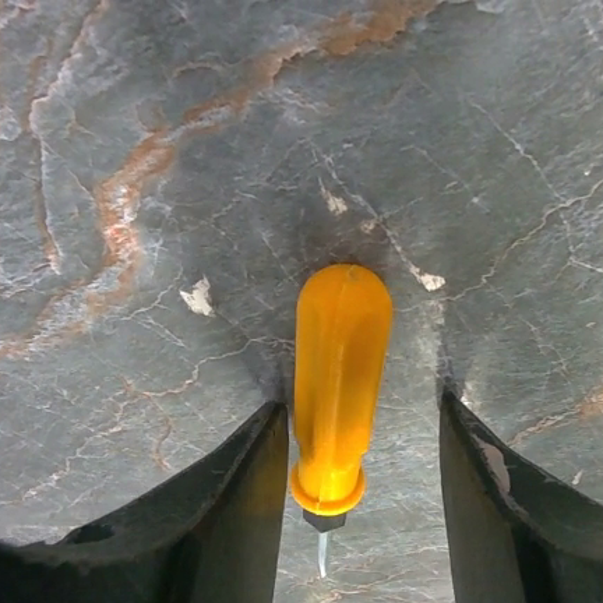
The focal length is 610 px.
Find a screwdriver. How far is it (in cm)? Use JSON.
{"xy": [342, 307], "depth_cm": 11.5}
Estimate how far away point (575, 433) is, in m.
0.153
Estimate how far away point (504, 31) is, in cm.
8.4
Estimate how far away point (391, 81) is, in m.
0.090
